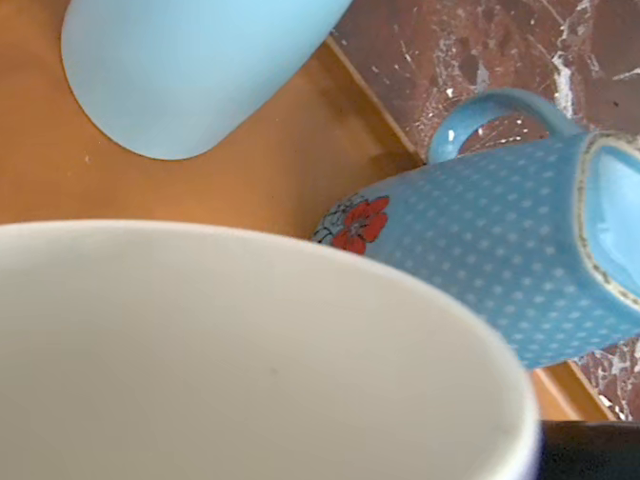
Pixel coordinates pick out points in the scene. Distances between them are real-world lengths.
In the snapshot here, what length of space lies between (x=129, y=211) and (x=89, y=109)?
0.131ft

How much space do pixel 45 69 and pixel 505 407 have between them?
8.35 inches

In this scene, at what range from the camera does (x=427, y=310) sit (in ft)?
0.306

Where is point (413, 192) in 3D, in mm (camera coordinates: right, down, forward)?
(29, -15, 245)

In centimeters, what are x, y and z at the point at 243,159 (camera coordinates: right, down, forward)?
(-3.4, -3.2, 27.4)

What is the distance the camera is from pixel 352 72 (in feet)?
1.011

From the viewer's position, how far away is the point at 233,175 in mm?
270

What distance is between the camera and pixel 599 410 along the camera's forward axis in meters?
0.355

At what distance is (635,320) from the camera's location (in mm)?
219

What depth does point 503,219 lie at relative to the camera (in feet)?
0.714

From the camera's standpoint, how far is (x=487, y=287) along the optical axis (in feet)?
0.719

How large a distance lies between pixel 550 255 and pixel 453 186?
3.8 centimetres

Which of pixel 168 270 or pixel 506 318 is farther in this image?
pixel 506 318

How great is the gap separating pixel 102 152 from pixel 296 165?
0.089 meters

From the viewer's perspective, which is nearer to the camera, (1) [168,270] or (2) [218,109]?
(1) [168,270]

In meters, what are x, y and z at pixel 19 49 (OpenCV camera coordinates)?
(-0.112, -0.069, 0.225)

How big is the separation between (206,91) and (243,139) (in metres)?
0.063

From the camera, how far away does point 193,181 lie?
0.847ft

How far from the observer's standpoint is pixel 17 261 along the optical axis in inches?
3.89
